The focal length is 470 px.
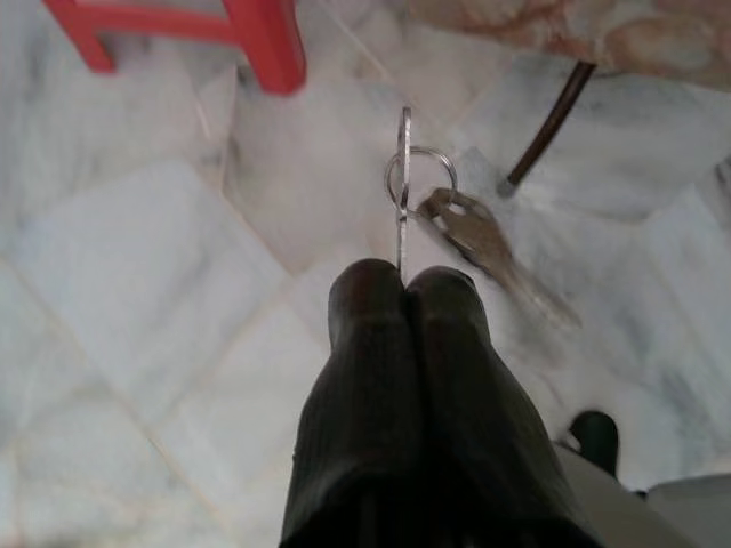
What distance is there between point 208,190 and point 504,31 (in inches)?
17.90

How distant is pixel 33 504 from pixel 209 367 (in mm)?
308

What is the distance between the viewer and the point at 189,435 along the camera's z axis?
0.651m

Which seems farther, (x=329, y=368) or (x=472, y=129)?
(x=472, y=129)

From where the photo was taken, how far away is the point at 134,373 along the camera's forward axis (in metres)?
0.661

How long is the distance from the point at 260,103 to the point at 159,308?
343 mm

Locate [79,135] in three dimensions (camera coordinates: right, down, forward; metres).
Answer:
(-0.440, -0.207, 0.696)

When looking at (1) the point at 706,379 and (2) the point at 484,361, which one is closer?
(2) the point at 484,361

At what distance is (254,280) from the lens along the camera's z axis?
2.201 feet

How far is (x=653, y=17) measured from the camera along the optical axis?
1.260 feet

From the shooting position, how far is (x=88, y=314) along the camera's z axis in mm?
669

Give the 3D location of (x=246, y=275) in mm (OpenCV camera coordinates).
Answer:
(-179, 5, 672)

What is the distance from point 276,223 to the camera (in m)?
0.680

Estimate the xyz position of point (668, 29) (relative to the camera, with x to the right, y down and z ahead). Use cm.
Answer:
(25.4, -20.7, 39.2)

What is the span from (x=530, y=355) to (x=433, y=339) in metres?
0.640

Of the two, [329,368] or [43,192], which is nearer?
[329,368]

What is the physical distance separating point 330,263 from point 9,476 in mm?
543

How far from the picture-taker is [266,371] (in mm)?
661

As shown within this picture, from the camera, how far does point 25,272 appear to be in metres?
0.675

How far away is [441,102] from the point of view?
0.709 meters

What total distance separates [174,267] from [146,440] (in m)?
0.248
